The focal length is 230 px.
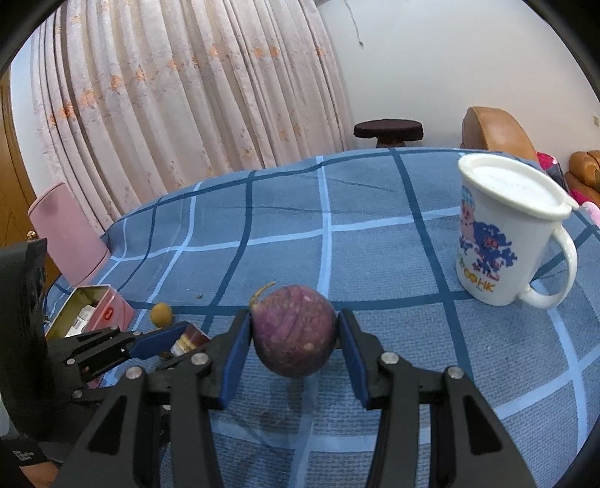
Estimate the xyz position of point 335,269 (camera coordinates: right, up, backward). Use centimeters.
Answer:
(3.8, -1.1, -20.7)

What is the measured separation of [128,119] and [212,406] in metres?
1.22

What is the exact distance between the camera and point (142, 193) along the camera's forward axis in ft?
3.08

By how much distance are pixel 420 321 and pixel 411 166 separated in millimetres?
193

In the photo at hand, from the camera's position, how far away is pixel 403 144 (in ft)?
5.32

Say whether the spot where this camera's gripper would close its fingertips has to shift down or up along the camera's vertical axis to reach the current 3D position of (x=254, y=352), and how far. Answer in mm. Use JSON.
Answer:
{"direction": "down", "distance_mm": 35}

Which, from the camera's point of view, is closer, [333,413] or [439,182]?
[333,413]

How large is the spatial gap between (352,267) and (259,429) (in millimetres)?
153

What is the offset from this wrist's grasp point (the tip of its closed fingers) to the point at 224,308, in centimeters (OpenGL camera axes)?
(-6.5, -1.1, -7.6)

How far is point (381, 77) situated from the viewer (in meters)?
1.61

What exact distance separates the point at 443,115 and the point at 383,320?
2379mm

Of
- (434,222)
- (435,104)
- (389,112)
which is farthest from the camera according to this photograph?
(389,112)

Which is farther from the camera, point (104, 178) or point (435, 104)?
point (435, 104)

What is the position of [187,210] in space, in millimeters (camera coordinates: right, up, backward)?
(-174, 76, -344)

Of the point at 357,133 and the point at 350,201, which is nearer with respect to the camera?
the point at 350,201

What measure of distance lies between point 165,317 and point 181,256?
117 millimetres

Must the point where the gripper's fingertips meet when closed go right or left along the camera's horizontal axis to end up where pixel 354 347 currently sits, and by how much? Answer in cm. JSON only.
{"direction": "right", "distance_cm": 2.4}

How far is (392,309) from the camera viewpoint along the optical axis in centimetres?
16.0

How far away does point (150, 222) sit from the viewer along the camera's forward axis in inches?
14.51

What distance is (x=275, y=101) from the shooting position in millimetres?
1379

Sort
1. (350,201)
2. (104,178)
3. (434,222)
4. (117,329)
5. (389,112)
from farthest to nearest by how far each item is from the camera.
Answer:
(389,112) → (104,178) → (350,201) → (434,222) → (117,329)

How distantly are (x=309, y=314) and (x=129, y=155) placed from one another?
3.947 feet

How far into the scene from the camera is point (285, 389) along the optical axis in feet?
0.43

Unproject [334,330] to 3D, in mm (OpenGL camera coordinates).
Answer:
(21, -37, -110)

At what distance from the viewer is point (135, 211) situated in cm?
39.9

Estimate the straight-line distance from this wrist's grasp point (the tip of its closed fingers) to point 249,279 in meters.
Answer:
0.11

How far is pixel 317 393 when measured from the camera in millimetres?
125
